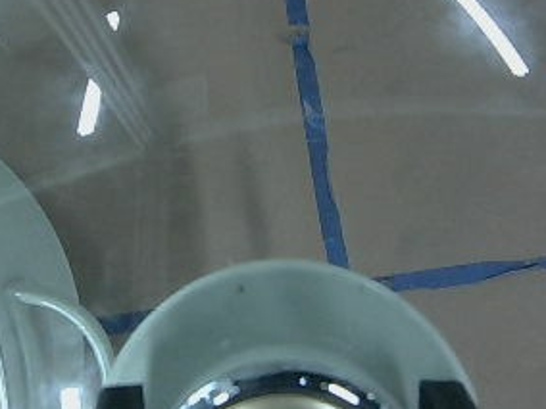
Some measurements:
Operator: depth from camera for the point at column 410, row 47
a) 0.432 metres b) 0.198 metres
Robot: a
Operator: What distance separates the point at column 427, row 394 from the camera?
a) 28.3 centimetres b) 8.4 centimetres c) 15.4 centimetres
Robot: c
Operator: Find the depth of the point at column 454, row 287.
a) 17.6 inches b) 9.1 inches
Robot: a
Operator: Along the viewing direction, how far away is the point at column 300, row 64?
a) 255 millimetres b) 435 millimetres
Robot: b
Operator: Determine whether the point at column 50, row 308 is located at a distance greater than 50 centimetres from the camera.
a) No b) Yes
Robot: a
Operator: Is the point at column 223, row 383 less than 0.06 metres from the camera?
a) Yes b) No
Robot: b
